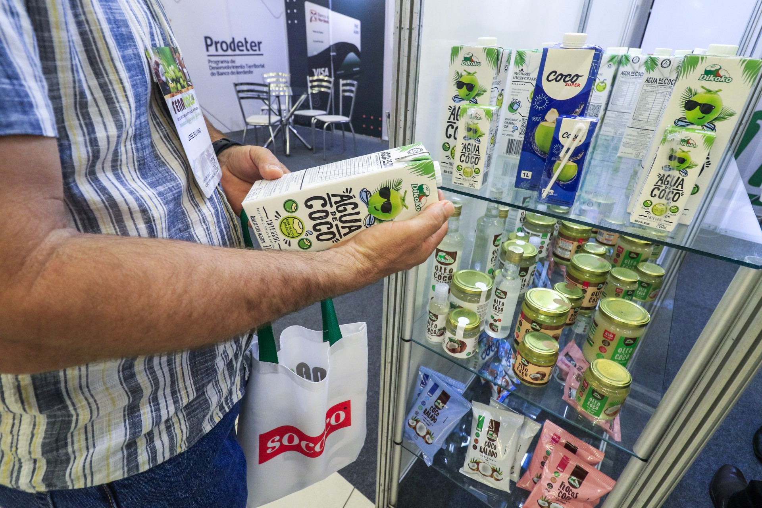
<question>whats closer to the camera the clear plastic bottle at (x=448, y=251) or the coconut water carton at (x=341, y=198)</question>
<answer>The coconut water carton</answer>
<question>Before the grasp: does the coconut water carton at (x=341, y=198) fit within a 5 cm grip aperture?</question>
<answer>No</answer>
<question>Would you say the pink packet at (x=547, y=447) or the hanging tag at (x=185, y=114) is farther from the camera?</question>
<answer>The pink packet</answer>
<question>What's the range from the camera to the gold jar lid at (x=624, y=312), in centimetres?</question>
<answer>60.3 cm</answer>
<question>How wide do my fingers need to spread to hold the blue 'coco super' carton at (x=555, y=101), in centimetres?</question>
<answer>6.4 cm</answer>
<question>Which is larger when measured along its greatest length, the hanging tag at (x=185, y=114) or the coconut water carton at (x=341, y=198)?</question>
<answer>The coconut water carton</answer>
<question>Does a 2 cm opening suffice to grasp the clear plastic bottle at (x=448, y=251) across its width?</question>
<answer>No</answer>
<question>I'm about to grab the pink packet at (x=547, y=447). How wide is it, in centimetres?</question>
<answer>12.7 cm</answer>
